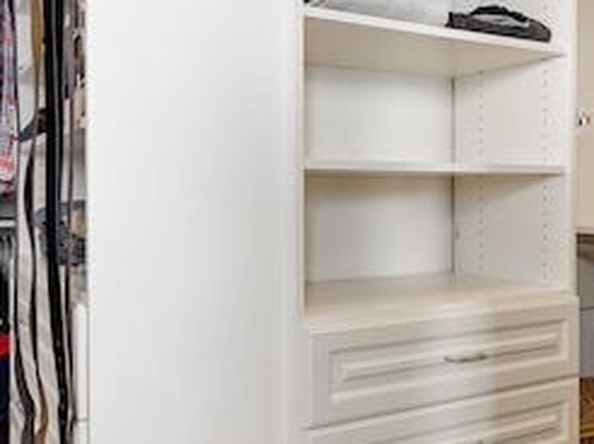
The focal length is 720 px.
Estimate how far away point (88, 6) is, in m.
1.08
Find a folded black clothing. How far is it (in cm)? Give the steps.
Location: (501, 22)
Endpoints: (450, 15), (549, 30)
Apparent size = √((549 − 450)² + (30 − 15)²) = 100 px
Physical size ≈ 19.8 cm
Distance from the camera = focal length × physical size ÷ apparent size = 720 × 19.8 ÷ 100 = 142.6 cm
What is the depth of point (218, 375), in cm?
116.9
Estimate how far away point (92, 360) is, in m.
1.08
